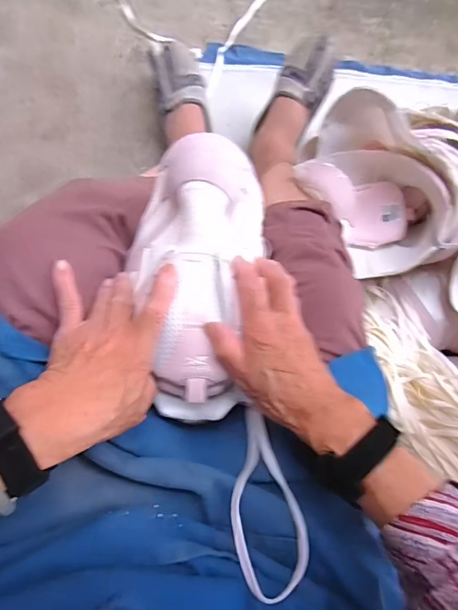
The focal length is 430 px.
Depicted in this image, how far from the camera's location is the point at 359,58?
2.773 ft

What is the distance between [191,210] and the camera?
1.197 feet

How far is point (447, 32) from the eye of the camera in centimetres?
93.7

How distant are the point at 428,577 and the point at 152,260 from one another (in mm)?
310

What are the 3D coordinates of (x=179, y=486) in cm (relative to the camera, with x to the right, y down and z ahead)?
(-4.1, 15.1, 34.0)

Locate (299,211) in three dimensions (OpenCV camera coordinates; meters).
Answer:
(0.089, -0.118, 0.561)

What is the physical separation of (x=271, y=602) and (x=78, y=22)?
935mm

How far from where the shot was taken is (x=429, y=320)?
0.648m

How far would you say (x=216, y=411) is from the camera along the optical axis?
389 millimetres

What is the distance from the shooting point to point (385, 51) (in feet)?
2.927

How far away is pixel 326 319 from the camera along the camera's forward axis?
0.389 metres

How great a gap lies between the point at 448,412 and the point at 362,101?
395 millimetres

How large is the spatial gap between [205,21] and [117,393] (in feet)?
2.636

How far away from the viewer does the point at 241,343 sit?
0.346 m

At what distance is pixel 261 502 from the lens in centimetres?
35.0

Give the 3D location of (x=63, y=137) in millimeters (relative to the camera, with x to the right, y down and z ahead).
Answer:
(-290, -290, 751)

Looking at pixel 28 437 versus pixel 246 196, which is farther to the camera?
pixel 246 196

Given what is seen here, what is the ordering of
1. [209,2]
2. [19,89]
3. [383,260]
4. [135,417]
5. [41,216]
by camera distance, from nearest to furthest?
[135,417]
[41,216]
[383,260]
[19,89]
[209,2]

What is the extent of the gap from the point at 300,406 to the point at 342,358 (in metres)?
0.088

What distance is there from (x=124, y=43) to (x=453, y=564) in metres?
0.895

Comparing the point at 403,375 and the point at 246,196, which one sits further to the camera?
the point at 403,375

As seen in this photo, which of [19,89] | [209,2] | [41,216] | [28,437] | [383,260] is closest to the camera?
[28,437]

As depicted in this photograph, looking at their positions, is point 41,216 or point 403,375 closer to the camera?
point 41,216
